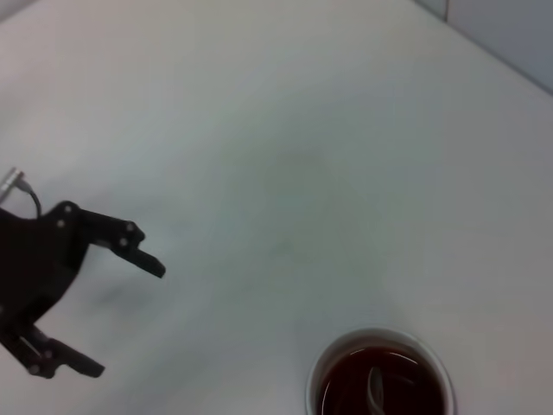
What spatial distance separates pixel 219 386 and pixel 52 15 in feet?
1.62

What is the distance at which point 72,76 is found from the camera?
0.57 metres

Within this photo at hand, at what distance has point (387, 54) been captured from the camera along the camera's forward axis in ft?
1.65

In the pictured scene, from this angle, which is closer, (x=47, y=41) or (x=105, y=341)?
(x=105, y=341)

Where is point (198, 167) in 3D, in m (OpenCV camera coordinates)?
(-0.078, -0.038, 0.484)

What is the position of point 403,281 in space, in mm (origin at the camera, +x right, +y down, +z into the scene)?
(92, 55, 396)

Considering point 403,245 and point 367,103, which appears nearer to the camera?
point 403,245

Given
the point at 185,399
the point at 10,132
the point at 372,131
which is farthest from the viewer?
the point at 10,132

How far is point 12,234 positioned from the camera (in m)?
0.29

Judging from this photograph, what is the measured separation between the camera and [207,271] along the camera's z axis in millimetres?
431

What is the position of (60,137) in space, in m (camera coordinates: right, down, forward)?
(-0.224, -0.073, 0.535)

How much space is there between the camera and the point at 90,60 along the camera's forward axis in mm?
579

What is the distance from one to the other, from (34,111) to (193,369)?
0.34 metres

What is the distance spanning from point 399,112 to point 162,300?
0.26 metres

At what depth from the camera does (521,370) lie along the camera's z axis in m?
0.35

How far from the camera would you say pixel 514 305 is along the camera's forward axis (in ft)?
1.22

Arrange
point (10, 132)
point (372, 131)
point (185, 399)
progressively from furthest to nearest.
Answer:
point (10, 132)
point (372, 131)
point (185, 399)

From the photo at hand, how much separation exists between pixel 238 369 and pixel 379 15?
0.37 metres

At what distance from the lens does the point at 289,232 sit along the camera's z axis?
43.4 centimetres

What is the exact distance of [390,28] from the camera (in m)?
0.52

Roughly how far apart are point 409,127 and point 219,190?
0.577 ft

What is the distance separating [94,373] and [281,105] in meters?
0.29
